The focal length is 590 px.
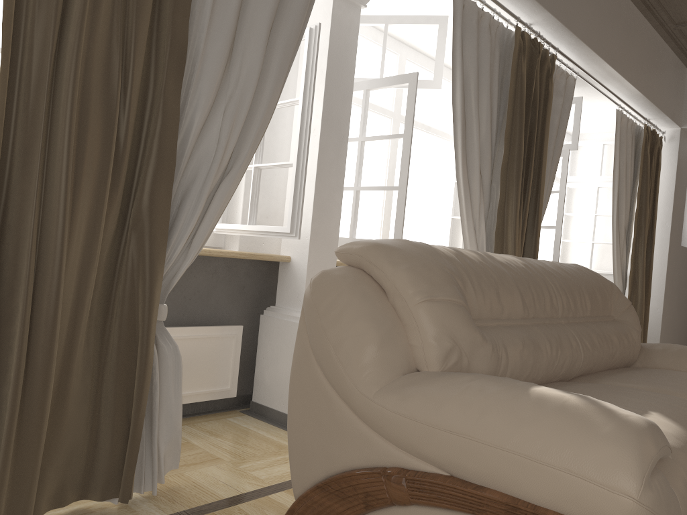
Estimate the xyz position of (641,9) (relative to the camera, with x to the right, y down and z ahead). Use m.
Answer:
(2.20, -1.83, 4.40)

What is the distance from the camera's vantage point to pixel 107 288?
1.80 metres

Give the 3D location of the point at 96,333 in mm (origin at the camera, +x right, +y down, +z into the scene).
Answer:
(-737, 228, 1778)

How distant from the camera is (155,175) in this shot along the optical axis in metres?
1.77

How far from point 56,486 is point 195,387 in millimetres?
1045

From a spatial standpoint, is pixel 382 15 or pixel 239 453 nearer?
pixel 239 453

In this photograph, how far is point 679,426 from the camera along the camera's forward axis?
62.3 inches

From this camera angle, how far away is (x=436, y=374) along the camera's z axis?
1.54 m

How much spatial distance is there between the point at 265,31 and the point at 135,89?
0.57m

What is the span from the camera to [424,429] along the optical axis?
4.61 feet

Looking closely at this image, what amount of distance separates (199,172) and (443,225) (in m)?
2.86

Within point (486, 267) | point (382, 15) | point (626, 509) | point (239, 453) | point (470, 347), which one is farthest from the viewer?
point (382, 15)

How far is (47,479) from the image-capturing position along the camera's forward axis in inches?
64.8

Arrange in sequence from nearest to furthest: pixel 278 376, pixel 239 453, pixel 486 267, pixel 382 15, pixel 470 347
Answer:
pixel 470 347
pixel 486 267
pixel 239 453
pixel 278 376
pixel 382 15

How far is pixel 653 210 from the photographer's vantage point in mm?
5344

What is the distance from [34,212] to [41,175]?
0.37 ft

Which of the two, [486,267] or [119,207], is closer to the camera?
[119,207]

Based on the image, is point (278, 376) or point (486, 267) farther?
point (278, 376)

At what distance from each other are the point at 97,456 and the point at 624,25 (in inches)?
169

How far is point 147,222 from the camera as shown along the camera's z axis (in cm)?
176

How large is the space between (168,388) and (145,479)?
30 cm

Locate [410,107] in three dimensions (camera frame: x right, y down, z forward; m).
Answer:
(0.34, -0.76, 3.03)

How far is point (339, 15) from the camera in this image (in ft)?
9.45
